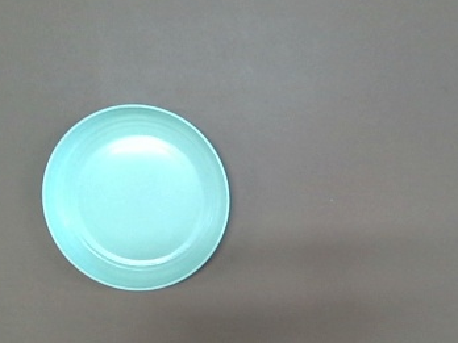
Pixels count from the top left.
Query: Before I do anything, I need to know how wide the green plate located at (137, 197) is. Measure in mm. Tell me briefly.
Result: The span of the green plate located at (137, 197) from edge to edge is 200 mm.
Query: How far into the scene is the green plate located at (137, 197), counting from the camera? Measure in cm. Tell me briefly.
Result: The distance between the lens and the green plate located at (137, 197) is 56.0 cm.
